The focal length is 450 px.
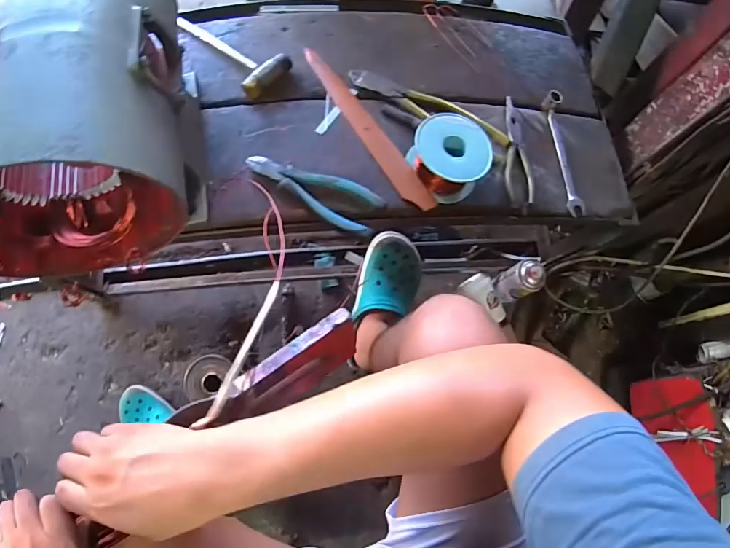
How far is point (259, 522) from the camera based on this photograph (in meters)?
0.788

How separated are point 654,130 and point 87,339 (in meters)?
1.198

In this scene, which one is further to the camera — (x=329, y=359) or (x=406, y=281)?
(x=406, y=281)

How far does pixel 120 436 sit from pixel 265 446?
11.5 cm

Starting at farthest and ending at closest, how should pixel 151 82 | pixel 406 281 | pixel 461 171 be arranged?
1. pixel 406 281
2. pixel 461 171
3. pixel 151 82

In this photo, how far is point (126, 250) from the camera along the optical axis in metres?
0.477

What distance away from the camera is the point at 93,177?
478 millimetres

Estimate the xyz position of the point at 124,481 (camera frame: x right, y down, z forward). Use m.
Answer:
(-0.162, 0.138, 0.247)

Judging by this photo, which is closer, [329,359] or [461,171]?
[329,359]

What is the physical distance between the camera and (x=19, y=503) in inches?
9.23

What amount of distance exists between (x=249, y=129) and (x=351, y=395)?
442 mm

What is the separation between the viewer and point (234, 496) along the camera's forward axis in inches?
10.14

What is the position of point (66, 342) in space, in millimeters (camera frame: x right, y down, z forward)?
(-663, 139, 830)

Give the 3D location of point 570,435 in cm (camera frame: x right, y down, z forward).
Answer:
(13.4, 9.9, 25.2)

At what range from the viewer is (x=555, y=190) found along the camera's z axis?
24.70 inches

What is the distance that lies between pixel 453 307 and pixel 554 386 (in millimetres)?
152

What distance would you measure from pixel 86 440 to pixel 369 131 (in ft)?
1.689

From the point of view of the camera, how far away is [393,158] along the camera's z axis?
1.965 feet

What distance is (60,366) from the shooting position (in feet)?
2.660

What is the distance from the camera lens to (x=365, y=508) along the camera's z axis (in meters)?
0.802

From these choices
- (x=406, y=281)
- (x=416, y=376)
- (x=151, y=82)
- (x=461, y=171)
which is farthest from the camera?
(x=406, y=281)

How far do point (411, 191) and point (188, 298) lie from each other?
550 mm
